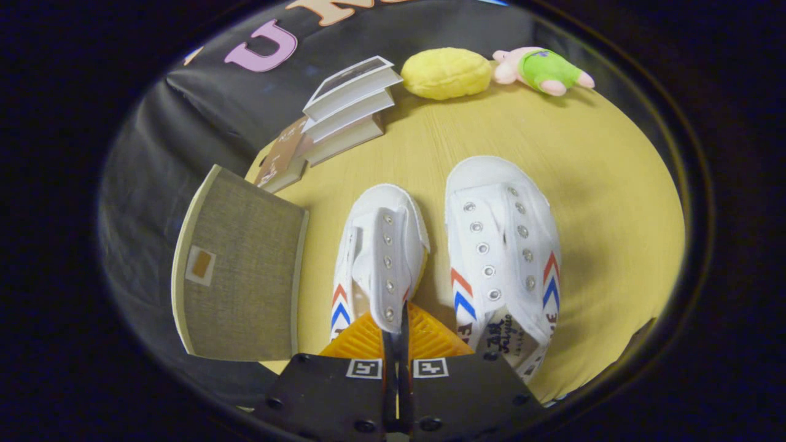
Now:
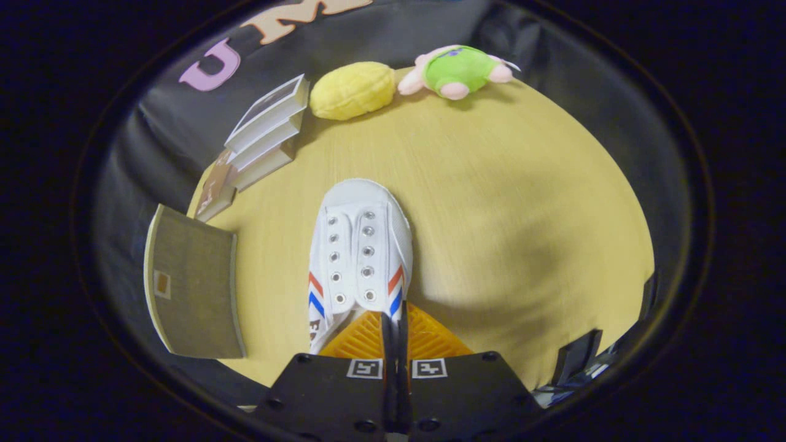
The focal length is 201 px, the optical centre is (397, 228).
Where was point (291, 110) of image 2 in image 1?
[385, 81]
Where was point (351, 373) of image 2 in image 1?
on the gripper
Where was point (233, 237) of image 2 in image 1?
[305, 213]
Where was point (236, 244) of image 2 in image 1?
[308, 222]
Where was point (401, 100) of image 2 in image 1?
[496, 89]
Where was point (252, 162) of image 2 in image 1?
[334, 133]
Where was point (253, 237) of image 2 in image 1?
[329, 215]
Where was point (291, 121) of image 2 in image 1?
[386, 92]
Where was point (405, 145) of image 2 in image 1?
[518, 130]
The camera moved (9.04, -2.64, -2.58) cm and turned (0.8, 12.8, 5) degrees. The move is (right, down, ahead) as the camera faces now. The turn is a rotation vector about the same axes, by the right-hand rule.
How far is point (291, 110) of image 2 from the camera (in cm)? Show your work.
Match in image 1: (385, 81)
Lens distortion: too large to triangulate
Estimated depth ≈ 25.3 cm
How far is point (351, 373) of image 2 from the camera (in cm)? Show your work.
Match in image 1: it moves with the camera, so can't triangulate
Estimated depth ≈ 6.0 cm
